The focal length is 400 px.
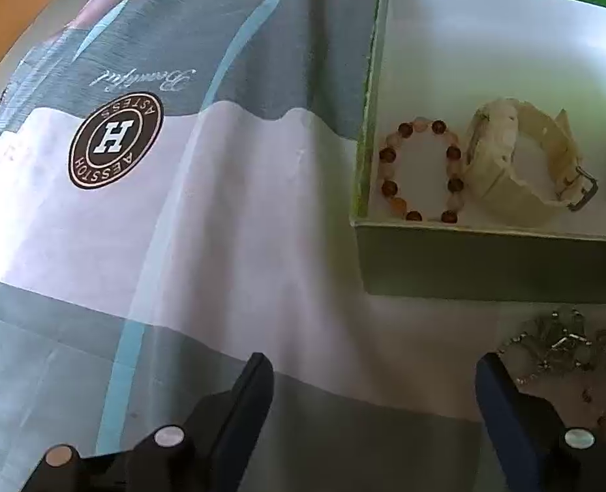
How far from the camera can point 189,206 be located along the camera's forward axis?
20.3 centimetres

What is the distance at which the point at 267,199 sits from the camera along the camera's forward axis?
0.661 ft

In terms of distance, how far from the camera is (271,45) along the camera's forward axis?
248 mm

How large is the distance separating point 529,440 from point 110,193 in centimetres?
24.7

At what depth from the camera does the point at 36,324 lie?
0.207m

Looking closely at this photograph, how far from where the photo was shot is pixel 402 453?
0.475ft

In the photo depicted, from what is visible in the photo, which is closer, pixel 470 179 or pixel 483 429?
pixel 483 429

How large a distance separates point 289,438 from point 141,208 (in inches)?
5.88

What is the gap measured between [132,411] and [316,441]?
9.4 cm

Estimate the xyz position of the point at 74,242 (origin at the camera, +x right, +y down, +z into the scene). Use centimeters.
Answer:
(-14.5, -0.3, 22.3)

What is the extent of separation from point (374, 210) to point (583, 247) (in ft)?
0.335

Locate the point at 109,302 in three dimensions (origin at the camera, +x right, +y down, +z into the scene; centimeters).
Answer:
(-10.8, 3.0, 20.2)

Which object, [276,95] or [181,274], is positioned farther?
[276,95]

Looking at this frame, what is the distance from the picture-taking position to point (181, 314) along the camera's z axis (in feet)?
0.574

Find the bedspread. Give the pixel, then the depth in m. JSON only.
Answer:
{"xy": [177, 208], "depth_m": 0.204}

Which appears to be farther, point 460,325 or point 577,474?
point 460,325

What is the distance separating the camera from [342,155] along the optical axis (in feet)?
0.677

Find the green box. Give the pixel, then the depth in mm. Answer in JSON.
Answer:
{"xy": [569, 274], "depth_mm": 120}

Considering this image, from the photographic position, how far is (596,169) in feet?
0.570
